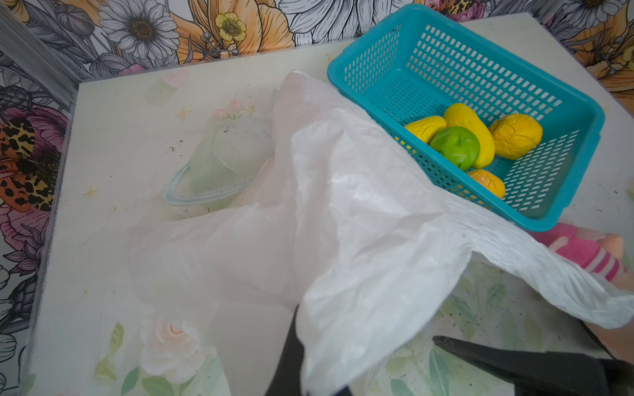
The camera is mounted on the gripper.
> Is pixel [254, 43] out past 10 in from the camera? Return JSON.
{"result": true}
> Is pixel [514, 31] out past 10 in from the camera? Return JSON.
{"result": true}
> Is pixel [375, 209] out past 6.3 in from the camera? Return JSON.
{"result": false}
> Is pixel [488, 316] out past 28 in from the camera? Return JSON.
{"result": false}
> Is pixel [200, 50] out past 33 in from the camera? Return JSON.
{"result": false}
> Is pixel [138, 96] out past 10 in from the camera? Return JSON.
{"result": true}
